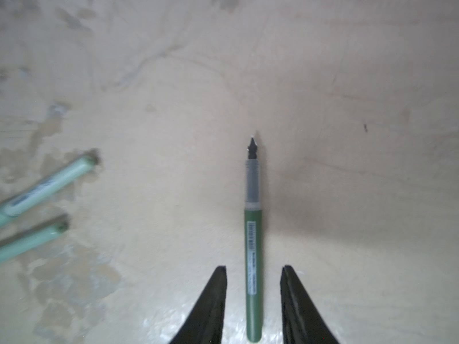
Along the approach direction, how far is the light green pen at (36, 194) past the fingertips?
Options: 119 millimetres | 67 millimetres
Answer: 67 millimetres
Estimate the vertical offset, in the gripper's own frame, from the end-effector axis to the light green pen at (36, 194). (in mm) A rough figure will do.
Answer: up 3 millimetres
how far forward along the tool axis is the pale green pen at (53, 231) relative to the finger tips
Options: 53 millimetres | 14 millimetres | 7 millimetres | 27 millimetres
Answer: 53 millimetres
